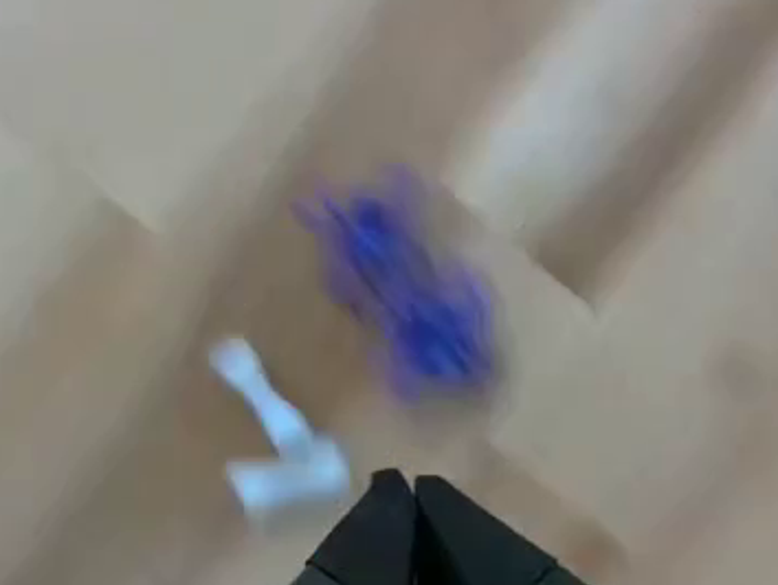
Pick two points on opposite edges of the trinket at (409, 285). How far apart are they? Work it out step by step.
Physical span ≈ 5.5 cm
Edges: (347, 190), (479, 393)
Span in pixels = √((479 - 347)² + (393 - 190)²) = 242 px
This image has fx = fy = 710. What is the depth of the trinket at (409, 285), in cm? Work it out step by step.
Depth = focal length · physical span / span in pixels = 710 · 5.5 / 242 = 16.1 cm
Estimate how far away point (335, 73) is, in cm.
15.5
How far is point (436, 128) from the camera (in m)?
0.158
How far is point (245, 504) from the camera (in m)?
0.161
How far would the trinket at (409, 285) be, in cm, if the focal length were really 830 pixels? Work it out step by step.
Depth = focal length · physical span / span in pixels = 830 · 5.5 / 242 = 18.9 cm
